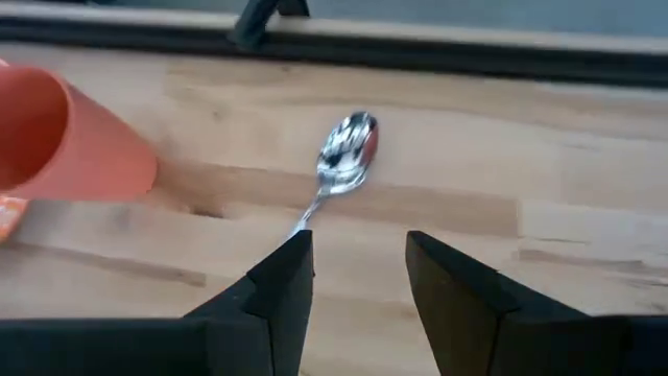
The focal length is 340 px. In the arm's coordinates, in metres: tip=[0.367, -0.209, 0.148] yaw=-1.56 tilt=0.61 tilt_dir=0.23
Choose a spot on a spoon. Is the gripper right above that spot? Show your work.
Spoon: pixel (351, 144)
Going straight down, the gripper lands at: (376, 261)
Gap right in the image ≈ -0.017 m
Gap up in the image ≈ 0.089 m
Image right, in the arm's axes = (cos(yaw), sin(yaw)) = (cos(-1.56), sin(-1.56)) = (0.011, -1.000)
Image up, in the arm's axes = (-sin(yaw), cos(yaw)) = (1.000, 0.011)
Move = gap right × image right + gap up × image up = -0.017 × (0.011, -1.000) + 0.089 × (1.000, 0.011) = (0.089, 0.018) m
Goal = tip + move = (0.367, -0.209) + (0.089, 0.018) = (0.456, -0.191) m
Length of the move = √(0.089² + 0.018²) = 0.091 m
Lined up (within 0.02 m)? 0.091 ≥ 0.02, so no
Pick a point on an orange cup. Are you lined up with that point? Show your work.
Orange cup: pixel (75, 157)
Going straight down, the gripper lands at: (376, 261)
Gap right in the image ≈ -0.169 m
Gap up in the image ≈ 0.056 m
Image right, in the arm's axes = (cos(yaw), sin(yaw)) = (cos(-1.56), sin(-1.56)) = (0.011, -1.000)
Image up, in the arm's axes = (-sin(yaw), cos(yaw)) = (1.000, 0.011)
Move = gap right × image right + gap up × image up = -0.169 × (0.011, -1.000) + 0.056 × (1.000, 0.011) = (0.054, 0.170) m
Goal = tip + move = (0.367, -0.209) + (0.054, 0.170) = (0.421, -0.039) m
Length of the move = √(0.054² + 0.170²) = 0.178 m
Lined up (within 0.02 m)? 0.178 ≥ 0.02, so no
